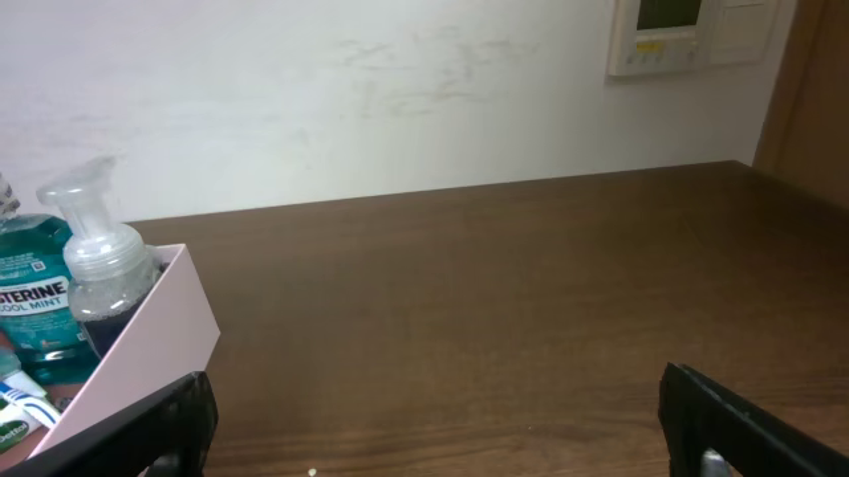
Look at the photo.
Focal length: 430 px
[INFO] L/R offset to the teal mouthwash bottle: Left 27.3 cm
[INFO] axial distance tip to the teal mouthwash bottle: 17.7 cm
